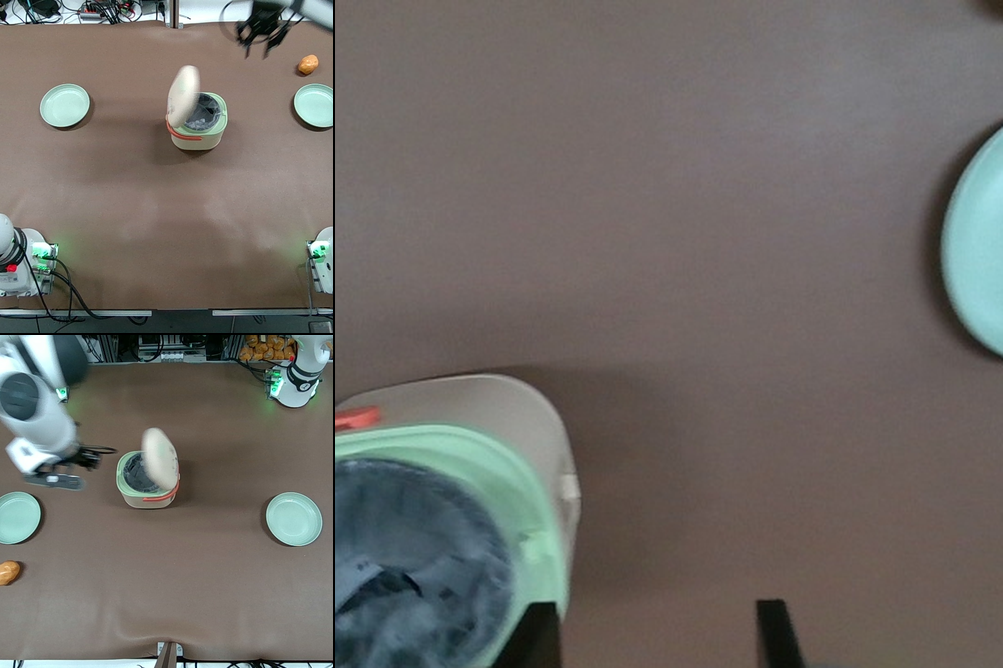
1. Does reaching the dark inner pot at pixel (379, 567) mean moving the hand left or right?
left
2. if the hand moves 7 centimeters straight ahead, does it still fall short of the dark inner pot at pixel (379, 567)
(Y/N)
Y
